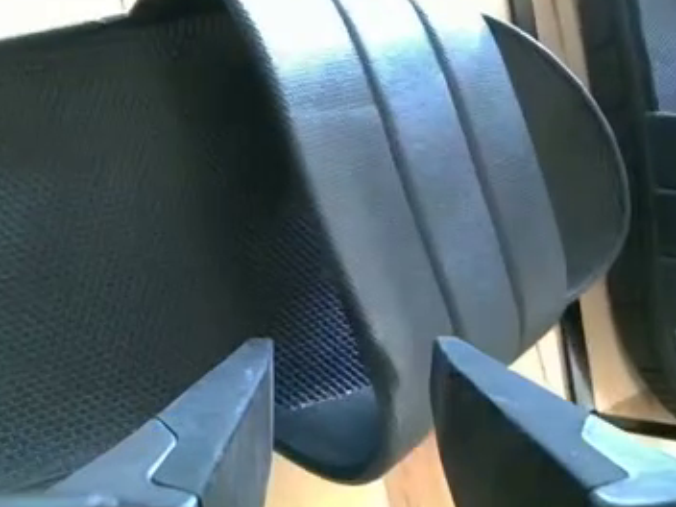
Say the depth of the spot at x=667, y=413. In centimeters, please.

25.8 cm or so.

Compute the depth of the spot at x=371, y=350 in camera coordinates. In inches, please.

Close to 4.3 in.

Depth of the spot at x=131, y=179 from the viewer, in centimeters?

Depth: 13.7 cm.

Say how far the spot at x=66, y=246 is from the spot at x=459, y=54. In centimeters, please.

That's roughly 9.8 cm.

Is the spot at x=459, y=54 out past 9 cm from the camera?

Yep.

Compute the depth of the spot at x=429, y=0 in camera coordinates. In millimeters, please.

About 146 mm.

